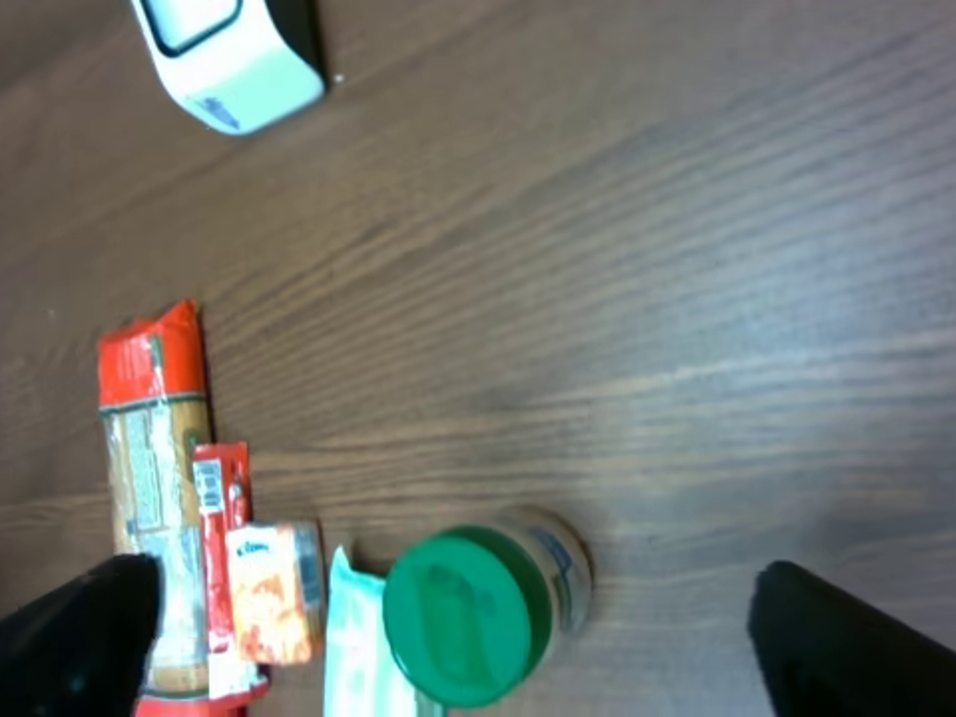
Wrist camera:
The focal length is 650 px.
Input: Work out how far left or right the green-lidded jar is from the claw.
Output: Right by 1.1 centimeters
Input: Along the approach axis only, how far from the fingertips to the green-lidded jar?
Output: 11.4 centimeters
